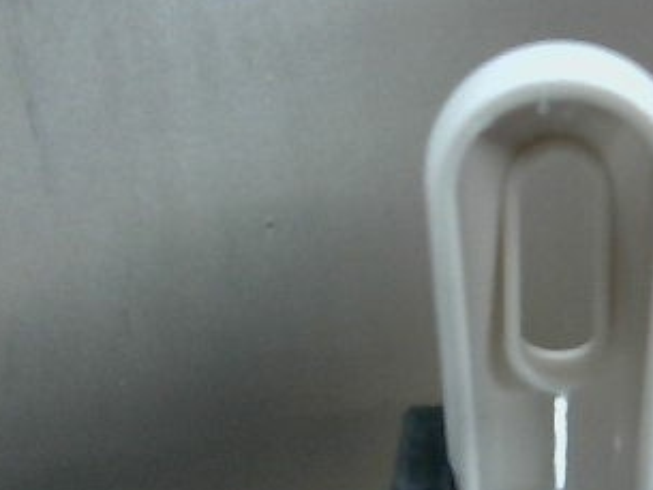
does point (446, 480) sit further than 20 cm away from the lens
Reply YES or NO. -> NO
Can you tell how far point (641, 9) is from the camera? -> About 19.9 cm from the camera.
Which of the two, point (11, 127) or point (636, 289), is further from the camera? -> Point (11, 127) lies farther out.
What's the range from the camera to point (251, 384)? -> It's roughly 24.0 cm from the lens.
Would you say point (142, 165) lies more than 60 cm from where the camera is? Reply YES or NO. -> NO
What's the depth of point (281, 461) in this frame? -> Looks like 24.1 cm.
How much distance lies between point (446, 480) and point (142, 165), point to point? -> ~13.1 cm
